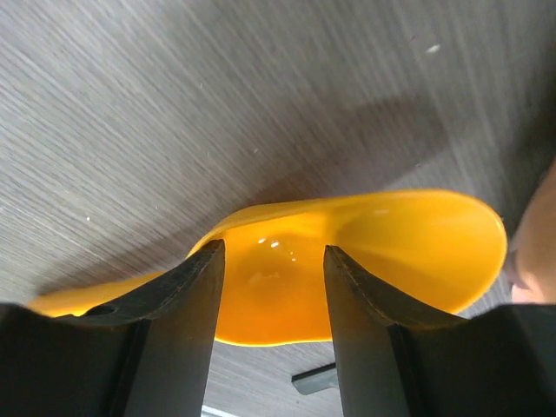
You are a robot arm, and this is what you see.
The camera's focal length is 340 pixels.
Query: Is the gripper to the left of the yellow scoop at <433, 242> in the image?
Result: Yep.
